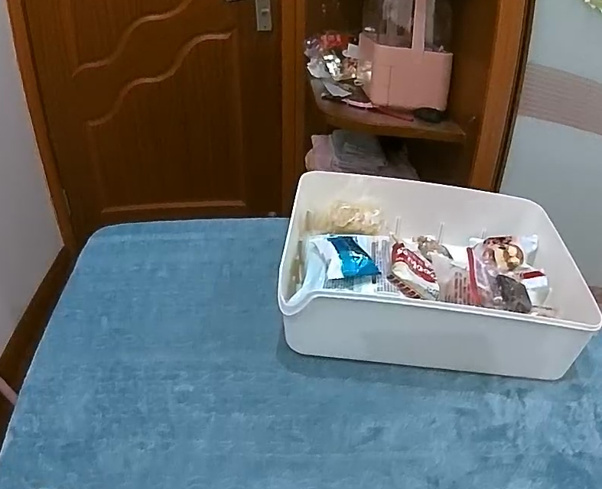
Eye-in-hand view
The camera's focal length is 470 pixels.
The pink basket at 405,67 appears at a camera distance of 95.0 cm.
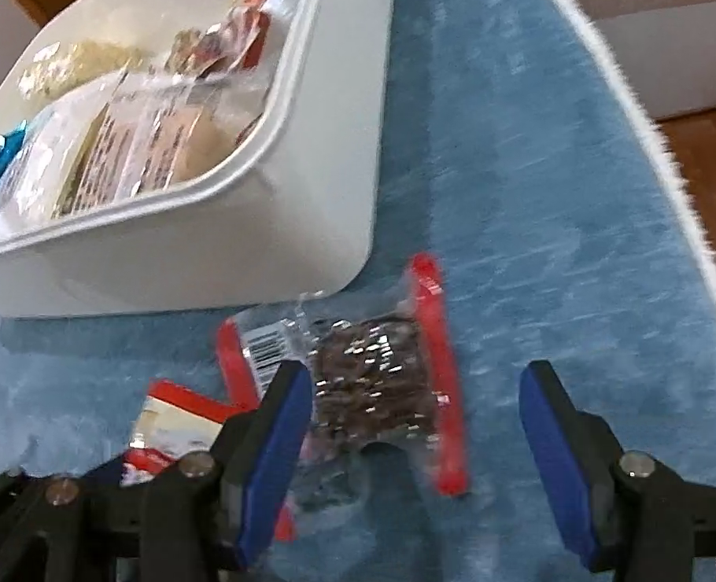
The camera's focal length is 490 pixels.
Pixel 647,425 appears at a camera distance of 12.1 cm.
